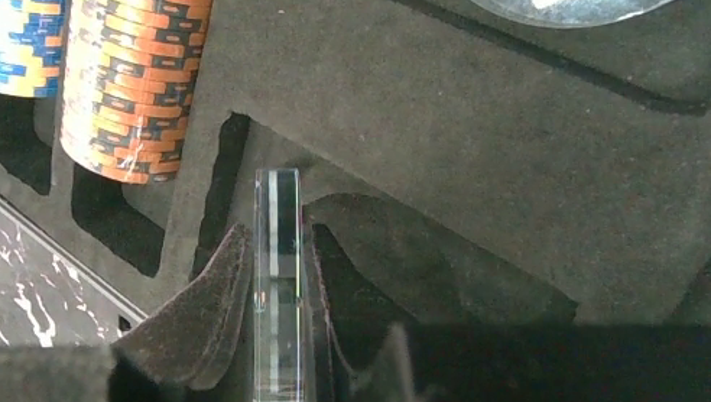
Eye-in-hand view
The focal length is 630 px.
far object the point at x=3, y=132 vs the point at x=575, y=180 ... The point at x=3, y=132
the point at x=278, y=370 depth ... 13.0 centimeters
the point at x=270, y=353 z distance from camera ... 13.0 centimeters
